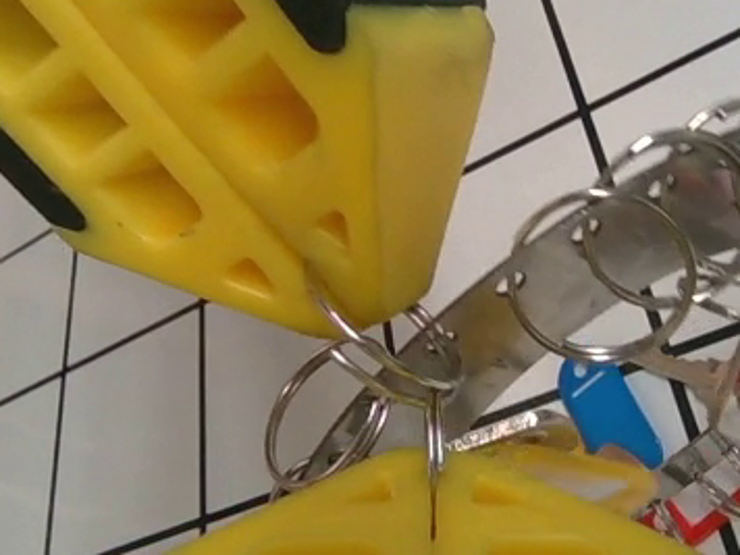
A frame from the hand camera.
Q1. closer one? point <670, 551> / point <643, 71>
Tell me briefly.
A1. Looks like point <670, 551>.

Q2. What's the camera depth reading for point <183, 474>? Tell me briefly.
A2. Depth: 36.4 centimeters.

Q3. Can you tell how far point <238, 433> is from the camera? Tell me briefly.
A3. Roughly 35.4 centimeters from the viewpoint.

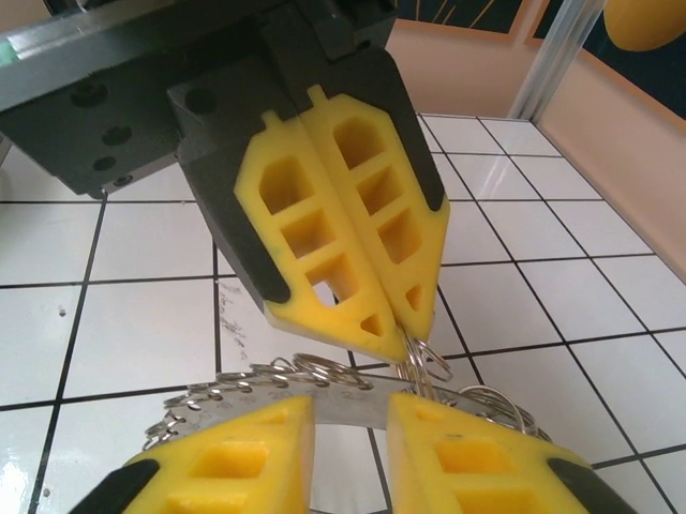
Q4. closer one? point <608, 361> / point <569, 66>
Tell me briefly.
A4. Looks like point <608, 361>.

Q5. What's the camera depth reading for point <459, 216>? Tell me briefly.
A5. Depth: 48.0 centimeters.

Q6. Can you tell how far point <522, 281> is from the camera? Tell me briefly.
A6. Roughly 42.5 centimeters from the viewpoint.

